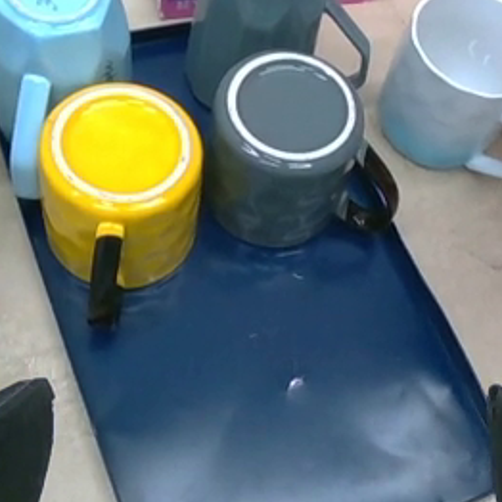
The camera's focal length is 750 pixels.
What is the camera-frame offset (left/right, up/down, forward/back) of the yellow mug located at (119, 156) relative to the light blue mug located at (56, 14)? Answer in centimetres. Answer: 3.1 centimetres right, 7.1 centimetres down, 0.4 centimetres forward
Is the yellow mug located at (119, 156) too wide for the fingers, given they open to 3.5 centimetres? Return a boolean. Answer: True
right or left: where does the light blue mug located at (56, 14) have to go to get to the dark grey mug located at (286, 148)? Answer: Right
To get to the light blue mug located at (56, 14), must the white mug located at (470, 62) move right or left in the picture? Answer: Left
